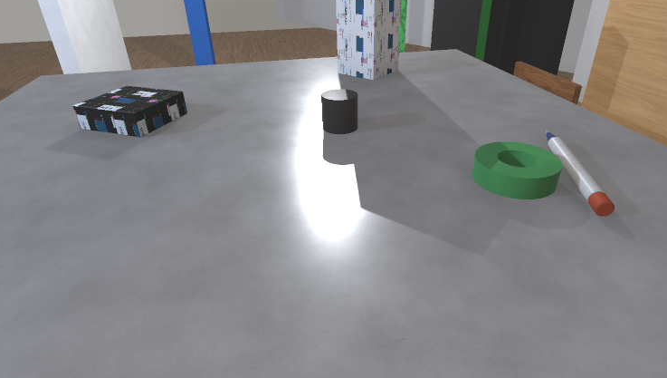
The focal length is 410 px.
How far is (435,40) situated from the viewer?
1.986 metres

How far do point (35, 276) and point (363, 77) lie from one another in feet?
1.585

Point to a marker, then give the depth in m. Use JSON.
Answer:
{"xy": [580, 177], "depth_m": 0.321}

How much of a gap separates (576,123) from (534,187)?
192mm

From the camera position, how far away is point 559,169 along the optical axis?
1.044 ft

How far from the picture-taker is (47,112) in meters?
0.526

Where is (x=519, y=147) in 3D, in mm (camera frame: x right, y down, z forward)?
(164, -36, 355)

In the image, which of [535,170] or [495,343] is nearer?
[495,343]

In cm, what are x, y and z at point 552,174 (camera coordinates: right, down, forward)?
(16.9, -1.1, 31.1)

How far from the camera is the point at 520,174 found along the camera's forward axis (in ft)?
1.026

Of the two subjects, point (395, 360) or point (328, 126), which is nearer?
point (395, 360)

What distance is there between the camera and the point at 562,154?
1.175ft

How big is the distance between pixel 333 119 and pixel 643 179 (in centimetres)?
28.6

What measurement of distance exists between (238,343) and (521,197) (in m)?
0.232

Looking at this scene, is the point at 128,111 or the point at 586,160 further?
the point at 128,111

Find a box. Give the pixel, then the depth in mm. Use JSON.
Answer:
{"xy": [130, 111], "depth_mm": 439}

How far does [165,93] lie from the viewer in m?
0.489

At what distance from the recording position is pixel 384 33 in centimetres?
60.1

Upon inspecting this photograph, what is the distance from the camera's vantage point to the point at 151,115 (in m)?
0.457

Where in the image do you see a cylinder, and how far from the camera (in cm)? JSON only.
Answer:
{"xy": [339, 111], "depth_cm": 42.7}
